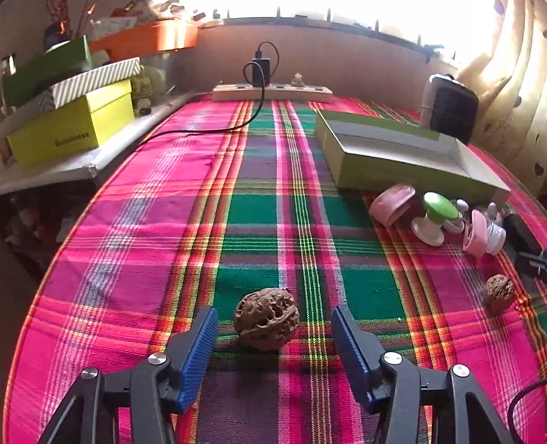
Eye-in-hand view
Compare the depth of the power strip seen at (272, 91) and the brown walnut seen at (266, 318); which is closer to the camera?
=> brown walnut
Pixel (433, 168) is how far from the camera in centimetres? Roughly is fine. Just the number.
=> 19
What's the as-the-crow-flies distance from the power strip seen at (272, 91) to the brown walnut seen at (266, 318) in centimetres? Roughly is fine. Just the number.
=> 49
Report the point-to-point distance between pixel (176, 171) and pixel (429, 189). (in centimetres) Roughly is fine. Just the number.
=> 25
What depth would a depth sensor at the camera report for pixel (429, 189) in centimetres? Roughly is fine. Just the number.
=> 21
So how much further back is pixel (122, 127) than pixel (176, 171), then in centimetres? Roughly is fine. Just the number.
=> 14
Which one is farther, camera-wise: pixel (300, 347) or pixel (275, 210)?
=> pixel (275, 210)
